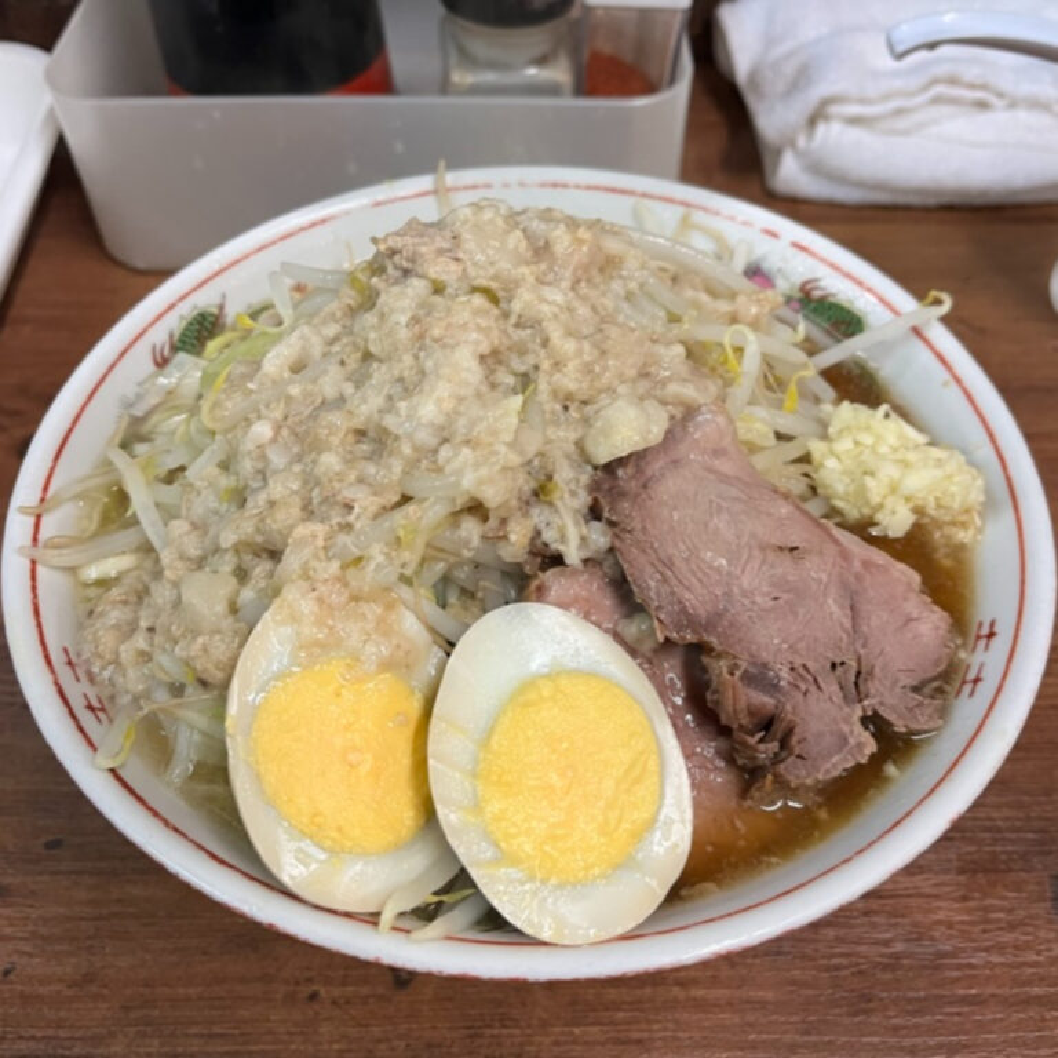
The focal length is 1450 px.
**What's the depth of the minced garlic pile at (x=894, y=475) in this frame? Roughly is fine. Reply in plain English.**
In camera coordinates, the minced garlic pile at (x=894, y=475) has a depth of 28 cm.

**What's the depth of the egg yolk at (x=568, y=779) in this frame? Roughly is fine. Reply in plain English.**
Looking through the camera, the egg yolk at (x=568, y=779) is about 23 cm away.

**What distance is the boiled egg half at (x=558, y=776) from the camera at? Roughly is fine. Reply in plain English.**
The estimated depth of the boiled egg half at (x=558, y=776) from the camera is 23 cm.

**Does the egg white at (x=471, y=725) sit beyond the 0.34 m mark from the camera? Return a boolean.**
False

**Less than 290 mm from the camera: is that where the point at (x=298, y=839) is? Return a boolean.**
True

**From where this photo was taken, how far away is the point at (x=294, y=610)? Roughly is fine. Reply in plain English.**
Along the camera's viewing axis, the point at (x=294, y=610) is 23 cm out.

